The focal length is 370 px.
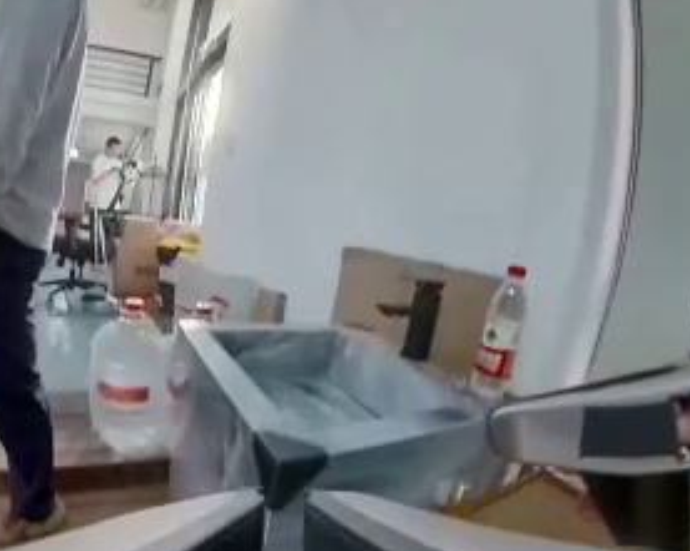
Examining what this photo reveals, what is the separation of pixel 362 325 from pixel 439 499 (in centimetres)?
62.0

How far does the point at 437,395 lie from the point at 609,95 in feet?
2.206

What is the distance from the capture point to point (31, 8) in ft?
1.561

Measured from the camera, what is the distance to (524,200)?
0.748m

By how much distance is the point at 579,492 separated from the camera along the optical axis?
24.02 inches

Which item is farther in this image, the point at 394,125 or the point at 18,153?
the point at 394,125

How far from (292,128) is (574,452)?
165.7 centimetres

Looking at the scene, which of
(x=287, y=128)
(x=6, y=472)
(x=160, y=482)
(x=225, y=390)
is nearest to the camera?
(x=225, y=390)

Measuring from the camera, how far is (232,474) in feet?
1.478

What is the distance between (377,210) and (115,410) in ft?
3.628

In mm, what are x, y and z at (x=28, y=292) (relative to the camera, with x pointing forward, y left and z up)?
(654, 691, -27)

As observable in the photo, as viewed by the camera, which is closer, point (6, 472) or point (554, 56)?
point (554, 56)

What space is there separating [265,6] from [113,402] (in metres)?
2.243

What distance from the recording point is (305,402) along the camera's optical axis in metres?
0.800

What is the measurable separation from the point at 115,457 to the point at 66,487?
0.205 meters

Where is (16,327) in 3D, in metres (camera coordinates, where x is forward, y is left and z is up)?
(0.630, 0.712, -0.104)

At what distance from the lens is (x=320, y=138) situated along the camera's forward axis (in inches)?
55.33

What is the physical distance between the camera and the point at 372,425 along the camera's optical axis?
1.561 feet

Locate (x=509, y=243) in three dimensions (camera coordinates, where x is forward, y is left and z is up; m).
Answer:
(0.772, -0.342, 0.070)

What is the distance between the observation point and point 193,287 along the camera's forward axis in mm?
1972

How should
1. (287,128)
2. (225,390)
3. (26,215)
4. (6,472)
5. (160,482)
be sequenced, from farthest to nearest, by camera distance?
(287,128), (160,482), (6,472), (26,215), (225,390)

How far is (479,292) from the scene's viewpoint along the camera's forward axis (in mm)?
804

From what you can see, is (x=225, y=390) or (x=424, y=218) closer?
(x=225, y=390)
